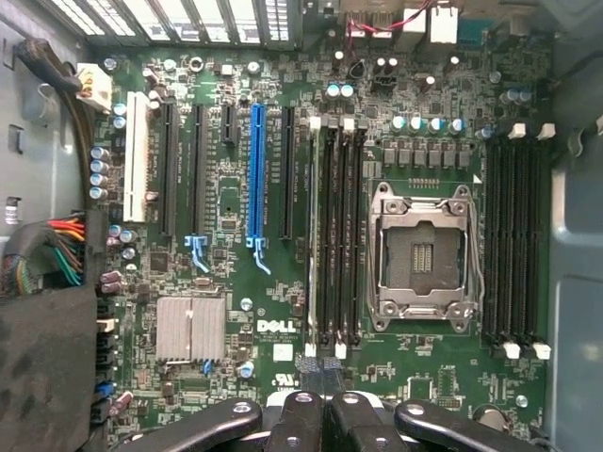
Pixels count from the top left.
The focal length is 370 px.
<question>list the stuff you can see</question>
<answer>A green circuit board, memory slots, a CPU socket, expansion slots, a heatsink, coloured cables, a metal case and gripper fingers.</answer>
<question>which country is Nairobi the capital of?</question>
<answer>Kenya</answer>
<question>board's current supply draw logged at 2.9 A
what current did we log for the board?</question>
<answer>2.9 A</answer>
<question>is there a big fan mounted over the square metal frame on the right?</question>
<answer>No, nothing is mounted over that frame.</answer>
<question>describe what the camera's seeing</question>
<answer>A top-down view into an open computer case with a green circuit board, and dark gripper fingers at the bottom edge.</answer>
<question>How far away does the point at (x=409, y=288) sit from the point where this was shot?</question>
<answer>about 25.5 cm</answer>
